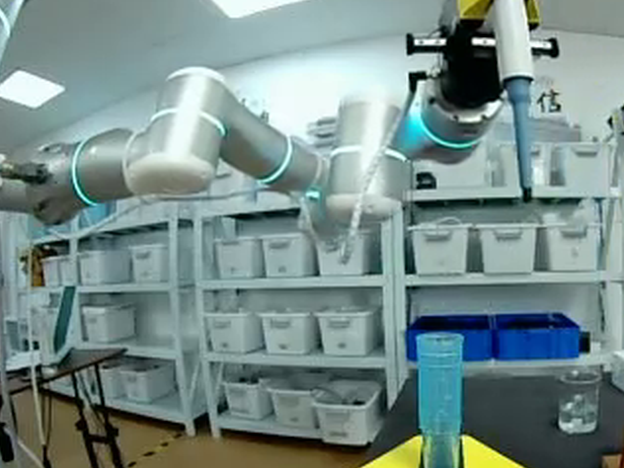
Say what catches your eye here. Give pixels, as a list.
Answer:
- glass beaker (579, 401)

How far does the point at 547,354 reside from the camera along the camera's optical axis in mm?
1633

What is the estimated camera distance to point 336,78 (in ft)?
9.218

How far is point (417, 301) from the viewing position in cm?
247.6

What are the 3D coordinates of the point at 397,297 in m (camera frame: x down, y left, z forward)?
(0.308, -0.418, 1.993)

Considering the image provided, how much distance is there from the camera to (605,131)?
2.111 m

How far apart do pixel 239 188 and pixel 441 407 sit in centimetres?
236.8

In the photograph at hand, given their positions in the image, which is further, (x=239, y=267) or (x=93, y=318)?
(x=93, y=318)

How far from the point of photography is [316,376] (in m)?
2.469

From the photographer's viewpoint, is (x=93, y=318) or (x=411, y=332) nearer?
(x=411, y=332)

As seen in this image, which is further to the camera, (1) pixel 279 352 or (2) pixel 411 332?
(1) pixel 279 352

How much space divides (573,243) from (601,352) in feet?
1.969

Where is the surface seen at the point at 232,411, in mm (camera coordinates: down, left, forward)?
(1058, 553, 2411)

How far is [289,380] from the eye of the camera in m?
2.447

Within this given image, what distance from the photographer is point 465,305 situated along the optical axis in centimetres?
236.9

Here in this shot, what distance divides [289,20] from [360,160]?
98.64 inches

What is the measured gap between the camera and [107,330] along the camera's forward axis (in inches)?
110.91

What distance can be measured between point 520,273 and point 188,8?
8.441 ft
